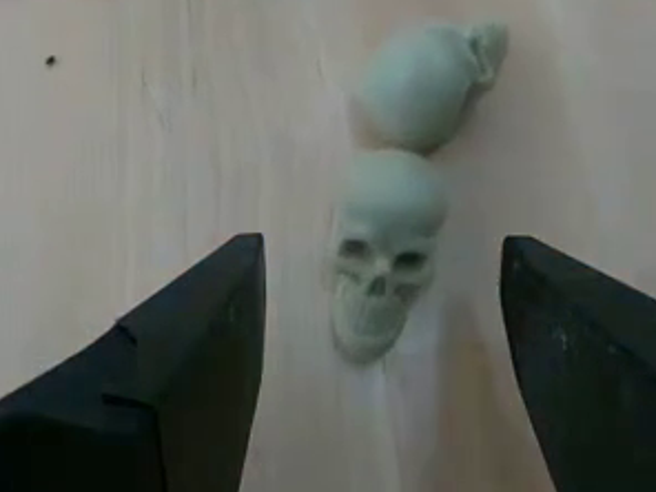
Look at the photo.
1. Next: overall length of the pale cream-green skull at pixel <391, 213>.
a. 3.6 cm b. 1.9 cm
a
